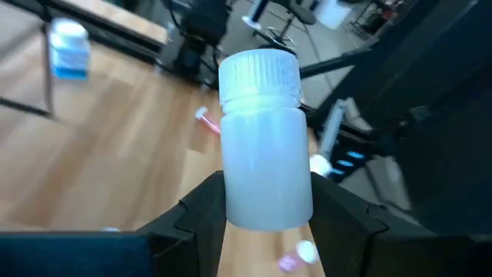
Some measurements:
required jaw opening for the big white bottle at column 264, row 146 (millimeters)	33
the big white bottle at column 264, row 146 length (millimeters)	65
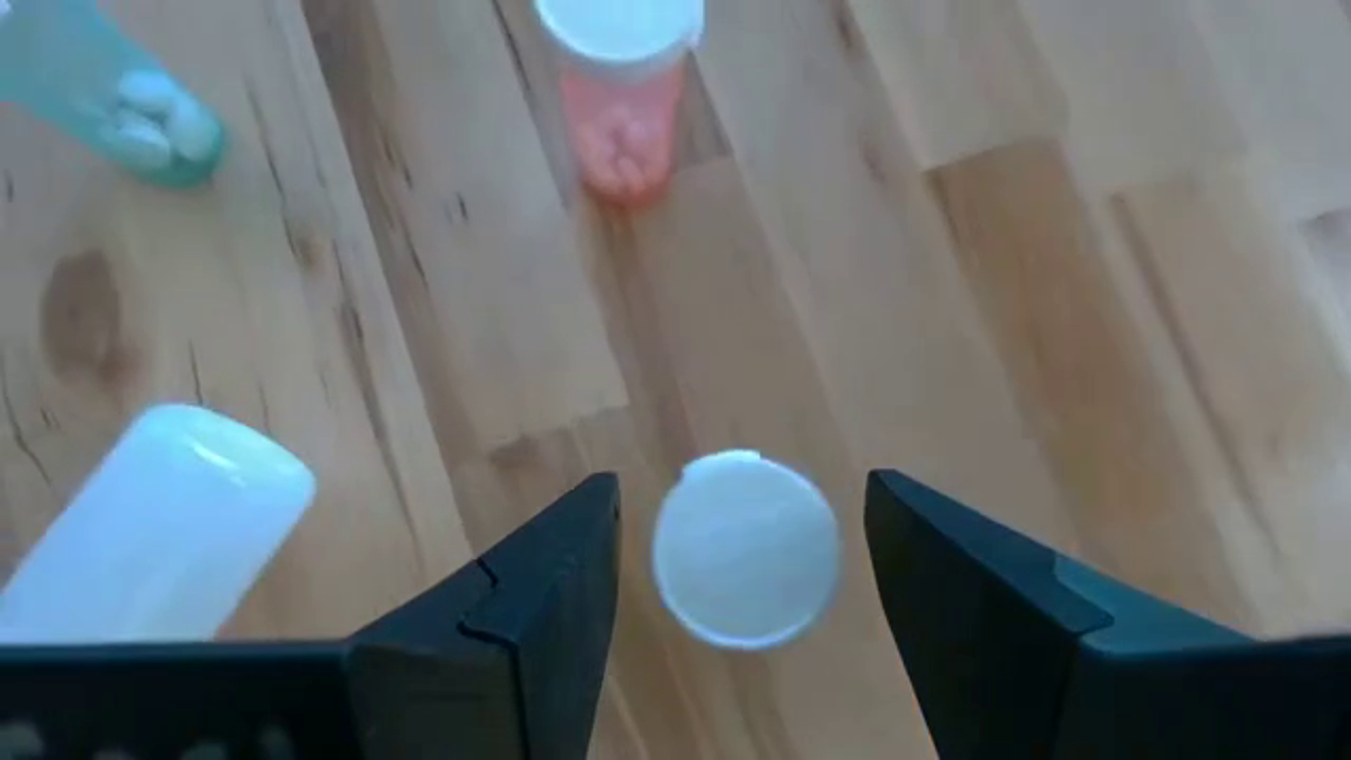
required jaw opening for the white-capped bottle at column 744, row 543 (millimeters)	26
